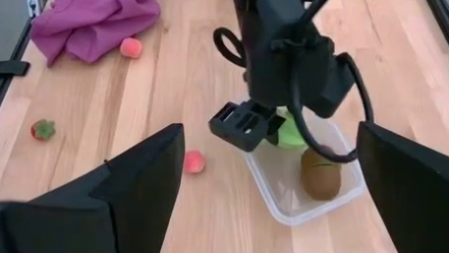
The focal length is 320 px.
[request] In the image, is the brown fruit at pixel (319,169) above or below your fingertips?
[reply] In the image, the brown fruit at pixel (319,169) is below the fingertips.
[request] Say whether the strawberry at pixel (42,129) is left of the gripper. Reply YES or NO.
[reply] YES
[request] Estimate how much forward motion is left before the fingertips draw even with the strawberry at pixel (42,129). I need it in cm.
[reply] Something like 28.9 cm.
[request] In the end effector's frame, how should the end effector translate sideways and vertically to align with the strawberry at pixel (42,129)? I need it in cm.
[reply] The gripper should go 28.2 cm left and 15.9 cm down.
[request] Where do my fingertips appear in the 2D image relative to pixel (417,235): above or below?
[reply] In the 2D image, the fingertips are above pixel (417,235).
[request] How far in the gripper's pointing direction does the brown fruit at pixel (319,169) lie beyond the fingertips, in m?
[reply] Around 0.217 m forward.
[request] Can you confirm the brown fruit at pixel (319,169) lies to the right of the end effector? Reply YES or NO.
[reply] YES
